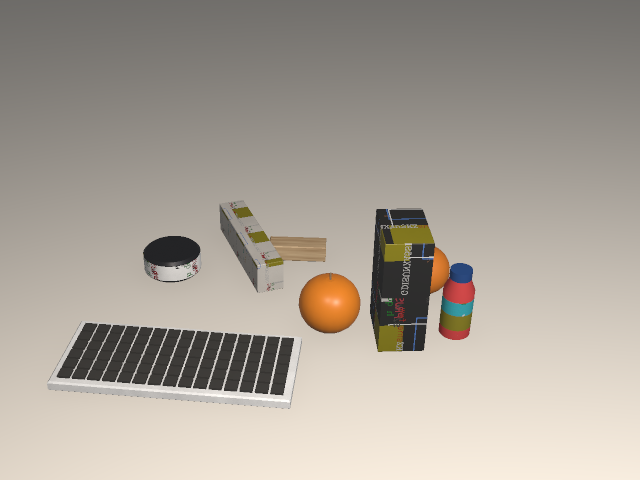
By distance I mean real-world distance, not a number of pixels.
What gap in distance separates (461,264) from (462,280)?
27mm

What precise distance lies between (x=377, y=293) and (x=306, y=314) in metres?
0.10

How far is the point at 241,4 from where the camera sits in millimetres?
2554

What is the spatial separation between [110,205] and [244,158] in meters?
0.29

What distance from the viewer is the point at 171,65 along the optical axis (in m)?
2.09

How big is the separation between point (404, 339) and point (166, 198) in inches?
22.19

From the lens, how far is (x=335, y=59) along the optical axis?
2154mm

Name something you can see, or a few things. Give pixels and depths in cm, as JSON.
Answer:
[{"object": "box", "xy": [401, 279], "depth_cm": 109.5}, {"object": "block", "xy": [300, 248], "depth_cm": 133.0}]

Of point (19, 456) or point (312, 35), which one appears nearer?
point (19, 456)

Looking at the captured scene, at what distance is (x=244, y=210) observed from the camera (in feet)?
4.52

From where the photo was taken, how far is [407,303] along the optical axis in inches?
43.88

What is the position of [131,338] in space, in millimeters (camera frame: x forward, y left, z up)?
(1138, 247, -129)

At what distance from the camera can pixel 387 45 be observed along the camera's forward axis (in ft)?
7.40

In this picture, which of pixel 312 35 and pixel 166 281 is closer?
pixel 166 281

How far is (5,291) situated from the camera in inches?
49.38

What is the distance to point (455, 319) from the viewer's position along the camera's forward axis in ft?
3.81

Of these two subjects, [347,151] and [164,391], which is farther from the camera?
[347,151]

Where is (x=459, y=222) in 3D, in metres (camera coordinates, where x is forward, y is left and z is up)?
(1.459, -0.235, 0.029)
